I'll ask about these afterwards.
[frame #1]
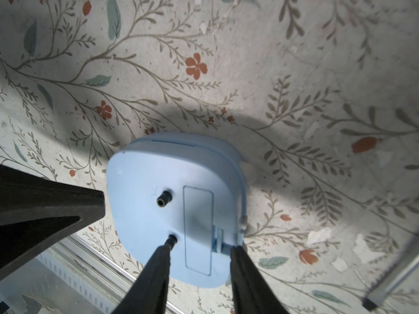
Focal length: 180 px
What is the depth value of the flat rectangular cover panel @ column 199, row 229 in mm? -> 108 mm
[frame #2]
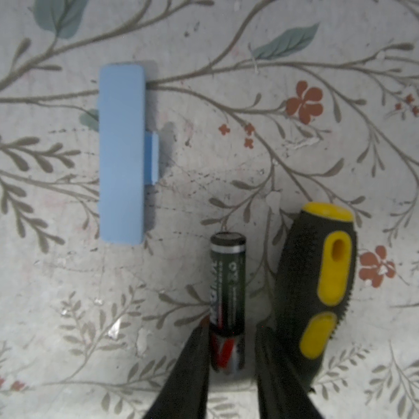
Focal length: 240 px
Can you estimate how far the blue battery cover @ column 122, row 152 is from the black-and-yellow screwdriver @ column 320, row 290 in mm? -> 81 mm
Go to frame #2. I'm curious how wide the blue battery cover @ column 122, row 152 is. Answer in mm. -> 22 mm
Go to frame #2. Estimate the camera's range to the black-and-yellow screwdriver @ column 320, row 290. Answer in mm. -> 78 mm
